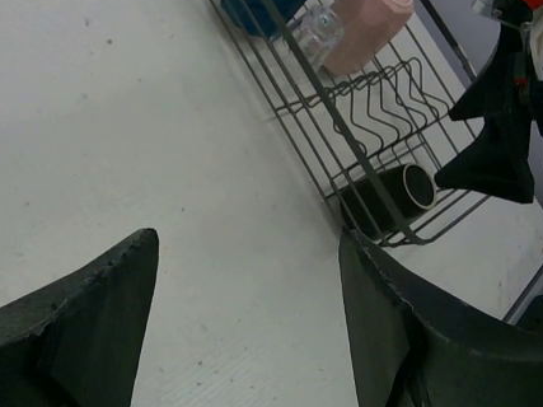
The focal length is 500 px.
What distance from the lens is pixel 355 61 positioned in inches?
22.95

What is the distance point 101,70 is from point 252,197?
18.9 cm

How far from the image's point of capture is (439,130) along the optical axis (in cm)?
71.1

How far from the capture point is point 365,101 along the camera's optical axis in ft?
2.120

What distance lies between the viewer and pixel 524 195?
379 mm

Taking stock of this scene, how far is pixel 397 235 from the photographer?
592mm

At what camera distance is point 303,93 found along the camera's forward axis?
591 mm

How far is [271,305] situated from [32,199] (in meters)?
0.228

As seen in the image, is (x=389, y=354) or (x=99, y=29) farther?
(x=99, y=29)

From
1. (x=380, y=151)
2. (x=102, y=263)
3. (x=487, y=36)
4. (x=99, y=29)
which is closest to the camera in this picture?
(x=102, y=263)

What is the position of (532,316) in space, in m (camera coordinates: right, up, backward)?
(0.344, -0.148, -0.657)

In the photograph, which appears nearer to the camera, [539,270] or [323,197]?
[323,197]

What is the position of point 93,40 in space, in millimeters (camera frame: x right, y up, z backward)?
(-171, 157, -466)

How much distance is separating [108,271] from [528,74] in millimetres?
322

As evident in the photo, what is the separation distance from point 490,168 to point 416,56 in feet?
1.386

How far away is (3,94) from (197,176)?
0.591 feet

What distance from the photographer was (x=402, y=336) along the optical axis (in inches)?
3.29

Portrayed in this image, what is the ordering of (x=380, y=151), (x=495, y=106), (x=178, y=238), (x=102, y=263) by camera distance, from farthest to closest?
1. (x=380, y=151)
2. (x=178, y=238)
3. (x=495, y=106)
4. (x=102, y=263)

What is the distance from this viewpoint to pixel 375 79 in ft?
2.211

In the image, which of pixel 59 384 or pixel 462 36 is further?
pixel 462 36

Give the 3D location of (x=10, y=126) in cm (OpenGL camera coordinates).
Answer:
(-21.3, 6.3, -40.0)

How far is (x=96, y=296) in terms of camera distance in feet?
0.312

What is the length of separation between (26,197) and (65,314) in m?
0.343
